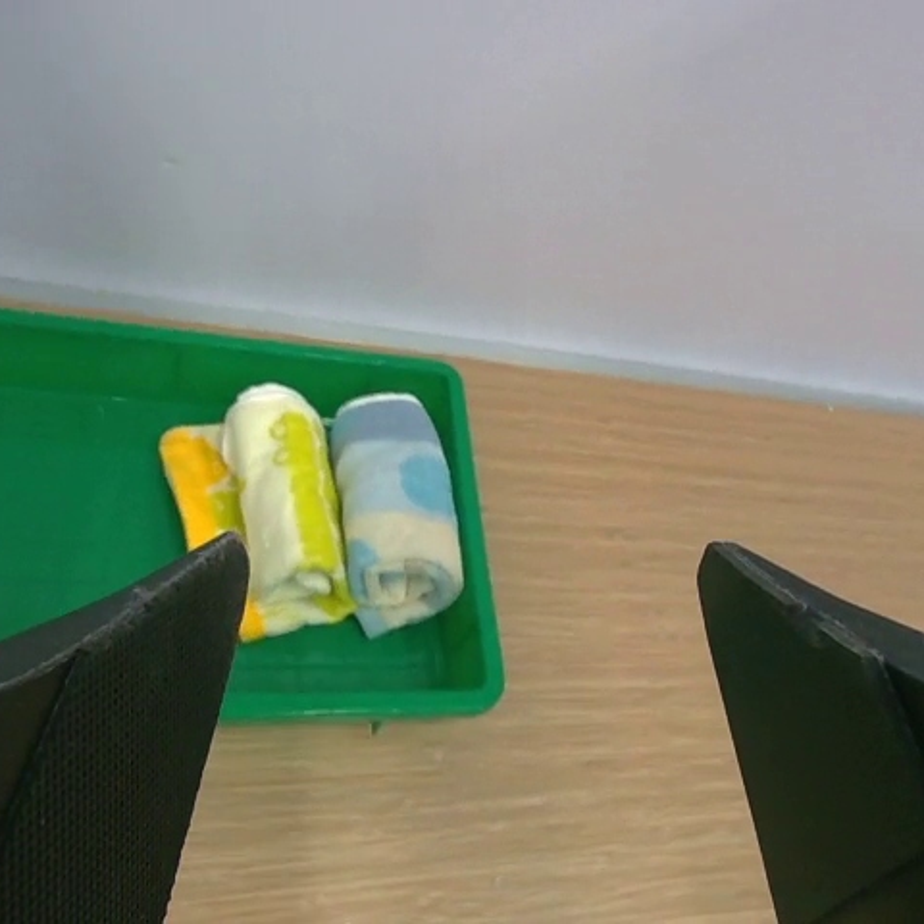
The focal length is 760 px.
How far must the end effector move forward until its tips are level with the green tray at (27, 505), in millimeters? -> 181
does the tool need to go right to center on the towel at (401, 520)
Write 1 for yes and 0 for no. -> 0
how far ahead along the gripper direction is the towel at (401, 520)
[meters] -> 0.168
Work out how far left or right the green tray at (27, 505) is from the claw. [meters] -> 0.268 to the left
